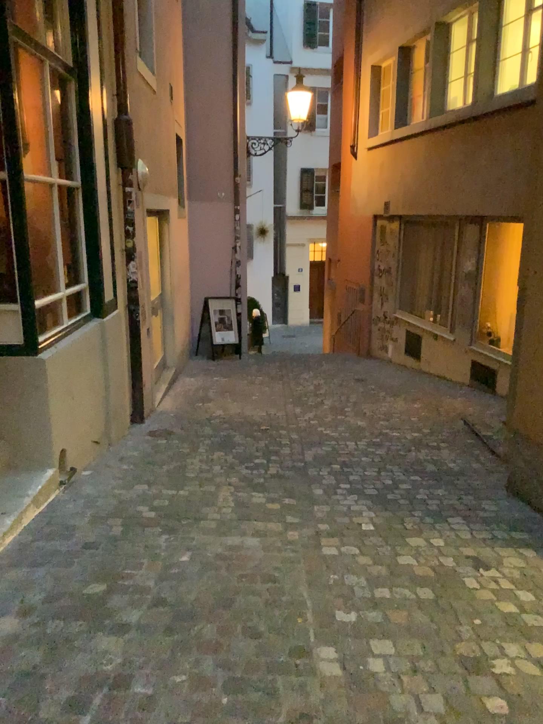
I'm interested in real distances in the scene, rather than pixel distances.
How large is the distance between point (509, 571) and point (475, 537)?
0.38 meters

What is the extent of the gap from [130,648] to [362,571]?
1153mm

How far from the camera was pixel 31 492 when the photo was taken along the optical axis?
344cm

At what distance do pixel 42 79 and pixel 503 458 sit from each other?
4131mm

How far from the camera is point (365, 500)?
3762 mm

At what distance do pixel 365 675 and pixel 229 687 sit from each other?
48 centimetres

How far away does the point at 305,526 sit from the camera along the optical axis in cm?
336

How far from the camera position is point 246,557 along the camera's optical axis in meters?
2.95

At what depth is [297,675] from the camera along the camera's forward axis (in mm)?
2078

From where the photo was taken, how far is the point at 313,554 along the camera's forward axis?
301 cm

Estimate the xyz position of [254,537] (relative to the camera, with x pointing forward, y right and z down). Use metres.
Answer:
(3.19, -0.08, 0.97)

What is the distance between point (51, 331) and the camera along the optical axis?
386cm

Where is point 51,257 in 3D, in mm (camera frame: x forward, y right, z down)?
(3812, -1393, -613)

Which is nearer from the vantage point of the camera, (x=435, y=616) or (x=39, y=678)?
(x=39, y=678)

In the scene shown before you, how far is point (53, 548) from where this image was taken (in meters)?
2.92

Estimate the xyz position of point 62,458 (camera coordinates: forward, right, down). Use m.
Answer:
(3.88, -1.34, 0.67)

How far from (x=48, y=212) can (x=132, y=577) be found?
226 centimetres

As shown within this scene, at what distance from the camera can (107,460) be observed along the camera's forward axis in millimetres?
4398

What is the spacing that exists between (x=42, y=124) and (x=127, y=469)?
2.31 meters
